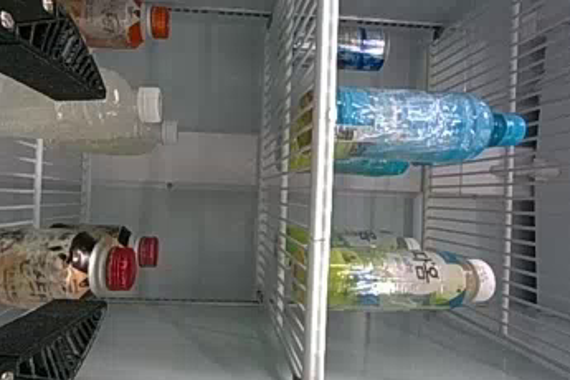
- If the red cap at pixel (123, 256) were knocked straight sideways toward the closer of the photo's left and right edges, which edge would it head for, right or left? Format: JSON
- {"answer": "left"}
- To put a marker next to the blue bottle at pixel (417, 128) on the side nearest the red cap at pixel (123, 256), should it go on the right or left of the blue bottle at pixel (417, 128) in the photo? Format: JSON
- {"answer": "left"}
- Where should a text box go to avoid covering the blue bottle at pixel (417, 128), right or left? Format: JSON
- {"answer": "left"}
